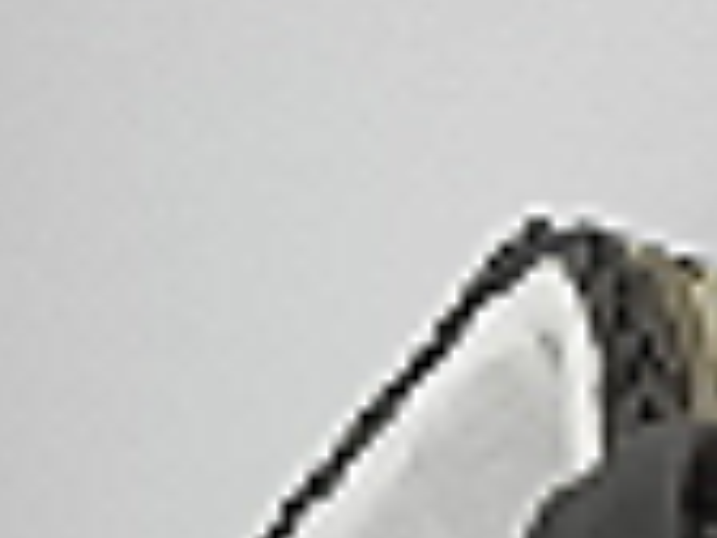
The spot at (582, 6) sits 40.8 centimeters from the camera.
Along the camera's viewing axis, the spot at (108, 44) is 52.8 centimeters out.
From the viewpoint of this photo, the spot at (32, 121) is 57.5 centimeters away.
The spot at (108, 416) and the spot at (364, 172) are 24.9 centimeters apart.
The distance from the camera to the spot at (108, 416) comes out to 64.1 centimeters.
